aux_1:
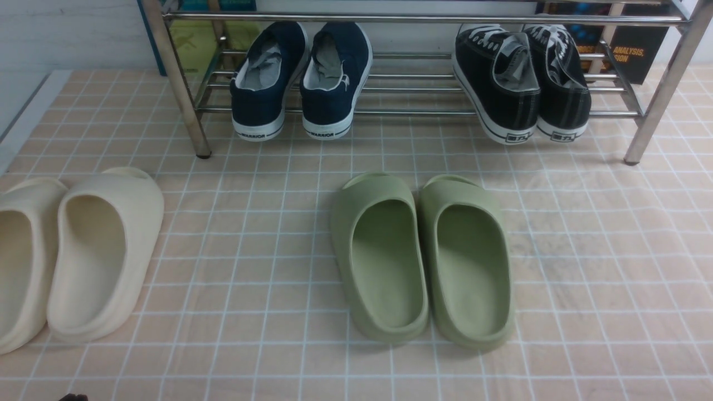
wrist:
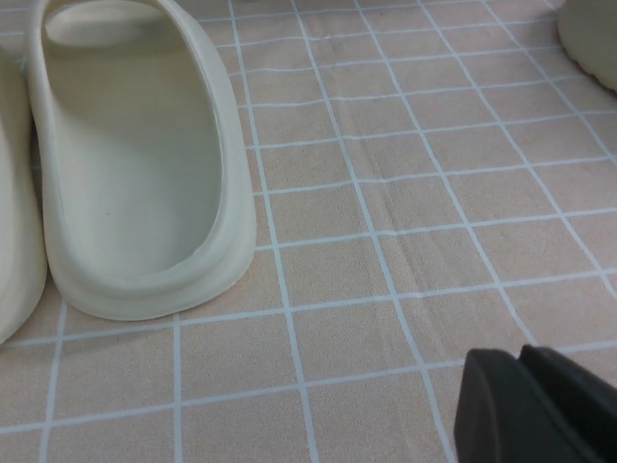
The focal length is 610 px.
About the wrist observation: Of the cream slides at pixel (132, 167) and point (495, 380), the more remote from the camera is the cream slides at pixel (132, 167).
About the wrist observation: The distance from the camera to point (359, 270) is 28.4 centimetres.
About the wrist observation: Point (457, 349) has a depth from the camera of 25.5 centimetres.
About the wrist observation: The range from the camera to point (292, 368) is 24.6 centimetres.
